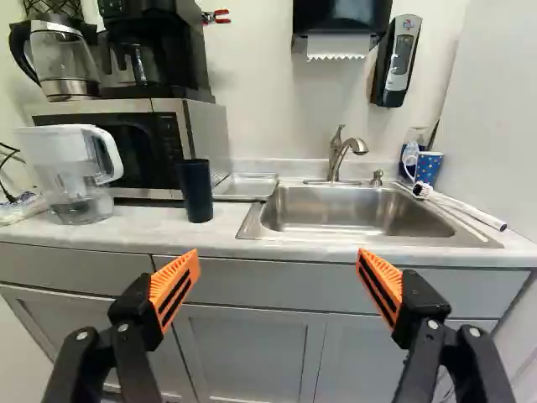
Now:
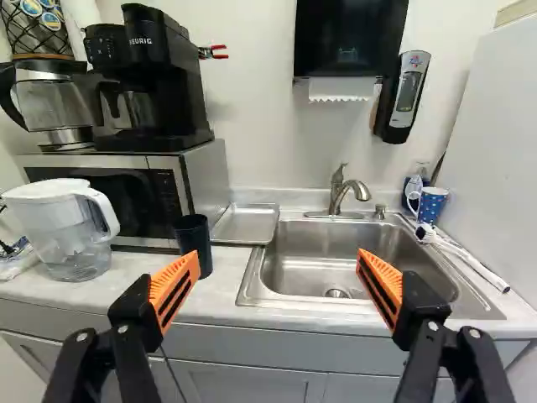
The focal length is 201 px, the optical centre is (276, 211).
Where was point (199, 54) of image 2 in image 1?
[203, 17]
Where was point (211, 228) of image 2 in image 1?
[212, 183]
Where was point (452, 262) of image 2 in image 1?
[449, 211]
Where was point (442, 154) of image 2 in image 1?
[437, 120]
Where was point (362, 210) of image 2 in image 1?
[361, 179]
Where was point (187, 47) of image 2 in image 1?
[192, 6]
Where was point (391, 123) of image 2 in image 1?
[387, 87]
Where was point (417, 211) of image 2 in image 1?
[414, 176]
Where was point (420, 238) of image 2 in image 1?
[418, 193]
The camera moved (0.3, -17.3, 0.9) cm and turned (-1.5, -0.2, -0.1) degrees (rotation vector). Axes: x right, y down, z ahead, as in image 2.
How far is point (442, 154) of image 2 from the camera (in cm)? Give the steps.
Same point in image 1: (437, 120)
Lens distortion: small
Without the rotation = (437, 120) rotated by (1.5, 0.2, 0.1) degrees = (440, 114)
Disparity in y = 114 − 154 = -40 px
Pixels from centre = 114 − 211 = -97 px
Depth = (focal length × move down − pixels from centre × move ahead) / disparity = (201 × (-17.3) − (-97) × 0.9) / (-40) = (-3477.3 − (-87.3)) / (-40) = -3390 / (-40) = 84.8 cm
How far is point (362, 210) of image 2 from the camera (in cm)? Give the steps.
Same point in image 1: (361, 179)
Lens distortion: small
Without the rotation = (361, 179) rotated by (1.5, 0.2, 0.1) degrees = (362, 174)
Disparity in y = 174 − 210 = -36 px
Pixels from centre = 174 − 211 = -37 px
Depth = (focal length × move down − pixels from centre × move ahead) / disparity = (201 × (-17.3) − (-37) × 0.9) / (-36) = (-3477.3 − (-33.3)) / (-36) = -3444 / (-36) = 95.7 cm
